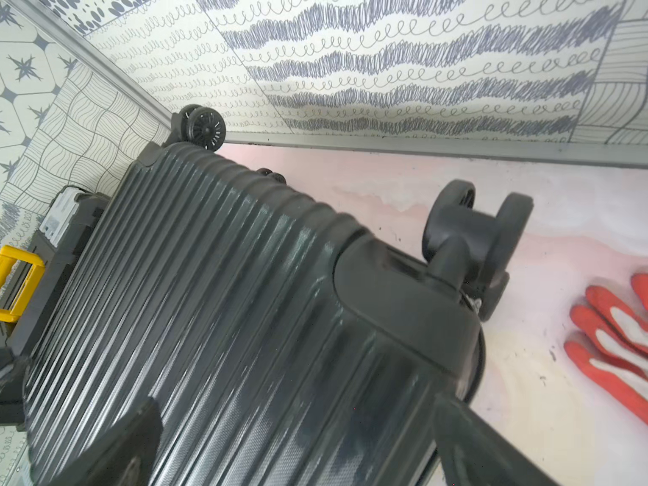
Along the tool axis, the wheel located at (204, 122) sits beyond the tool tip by thirty-two centimetres.
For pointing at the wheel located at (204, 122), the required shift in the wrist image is up.
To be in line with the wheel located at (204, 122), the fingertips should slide eleven centimetres left.
